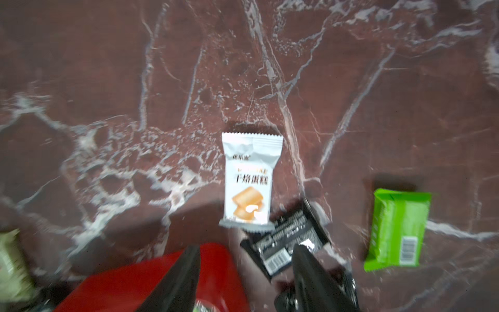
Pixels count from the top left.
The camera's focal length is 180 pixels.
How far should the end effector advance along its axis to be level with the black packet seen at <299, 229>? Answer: 0.060 metres
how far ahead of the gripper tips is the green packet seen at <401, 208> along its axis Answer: 0.064 metres
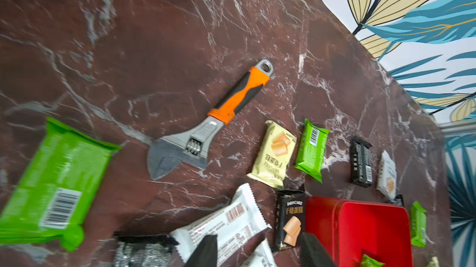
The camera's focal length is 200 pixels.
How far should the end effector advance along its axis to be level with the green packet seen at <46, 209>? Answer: 0.042 metres
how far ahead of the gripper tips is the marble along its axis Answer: 0.150 metres
